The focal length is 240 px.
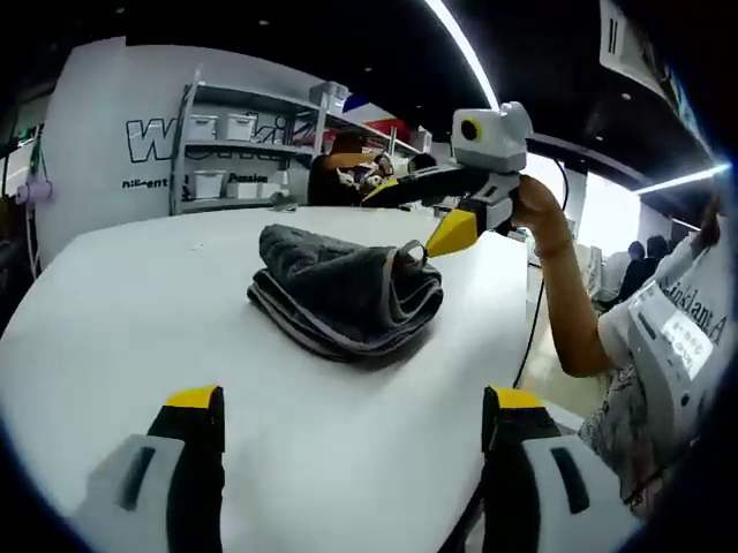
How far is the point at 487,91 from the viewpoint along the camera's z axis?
213.2cm

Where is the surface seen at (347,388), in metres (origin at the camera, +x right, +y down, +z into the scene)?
(-0.012, 0.084, 0.174)

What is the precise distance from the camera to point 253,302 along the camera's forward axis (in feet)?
0.891

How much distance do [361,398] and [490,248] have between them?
0.940 m

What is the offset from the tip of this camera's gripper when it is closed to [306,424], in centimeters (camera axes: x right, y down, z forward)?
(-3.5, 4.5, 1.2)

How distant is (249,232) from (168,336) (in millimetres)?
485

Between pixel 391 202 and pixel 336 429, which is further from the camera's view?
pixel 391 202

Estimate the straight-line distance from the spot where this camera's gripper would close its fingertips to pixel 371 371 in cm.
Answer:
7.9

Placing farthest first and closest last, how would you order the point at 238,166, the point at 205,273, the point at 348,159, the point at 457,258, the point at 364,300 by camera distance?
the point at 238,166
the point at 348,159
the point at 457,258
the point at 205,273
the point at 364,300

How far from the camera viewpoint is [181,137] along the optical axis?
130.2 centimetres

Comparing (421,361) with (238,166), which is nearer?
(421,361)

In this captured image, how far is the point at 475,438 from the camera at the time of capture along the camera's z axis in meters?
0.133

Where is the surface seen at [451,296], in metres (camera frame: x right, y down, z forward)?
(0.143, 0.029, 0.377)

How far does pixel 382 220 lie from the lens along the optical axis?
3.721 ft

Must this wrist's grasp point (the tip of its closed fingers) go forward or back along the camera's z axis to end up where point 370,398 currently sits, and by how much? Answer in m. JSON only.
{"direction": "forward", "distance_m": 0.044}

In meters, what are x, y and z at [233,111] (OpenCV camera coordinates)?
(-1.494, -1.937, 2.017)

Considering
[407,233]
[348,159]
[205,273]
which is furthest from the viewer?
[348,159]

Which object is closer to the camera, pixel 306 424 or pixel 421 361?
pixel 306 424

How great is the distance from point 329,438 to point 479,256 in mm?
722

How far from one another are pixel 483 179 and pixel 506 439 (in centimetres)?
25.2

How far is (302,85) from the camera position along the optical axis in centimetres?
257.9

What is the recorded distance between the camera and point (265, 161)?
2.680 m

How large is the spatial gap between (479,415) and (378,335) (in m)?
0.109

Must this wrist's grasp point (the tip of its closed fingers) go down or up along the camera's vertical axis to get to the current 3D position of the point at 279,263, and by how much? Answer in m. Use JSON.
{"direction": "up", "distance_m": 0.065}

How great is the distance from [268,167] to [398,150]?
270.1 centimetres

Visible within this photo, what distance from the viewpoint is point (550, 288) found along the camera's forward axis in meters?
0.247

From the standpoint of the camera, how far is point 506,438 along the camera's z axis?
0.201 ft
